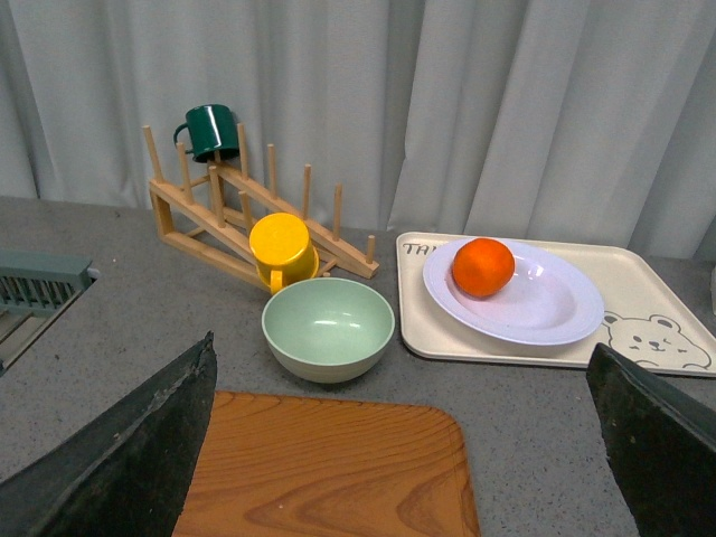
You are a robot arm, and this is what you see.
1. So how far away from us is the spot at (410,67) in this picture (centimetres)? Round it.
Approximately 62 centimetres.
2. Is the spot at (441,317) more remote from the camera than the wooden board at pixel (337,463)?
Yes.
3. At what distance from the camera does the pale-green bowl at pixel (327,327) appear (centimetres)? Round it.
Approximately 52 centimetres.
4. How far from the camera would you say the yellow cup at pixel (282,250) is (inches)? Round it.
Approximately 20 inches.
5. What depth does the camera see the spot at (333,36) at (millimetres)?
Approximately 588 millimetres.
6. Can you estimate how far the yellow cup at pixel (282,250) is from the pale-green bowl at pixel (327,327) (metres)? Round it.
Approximately 0.10 metres.
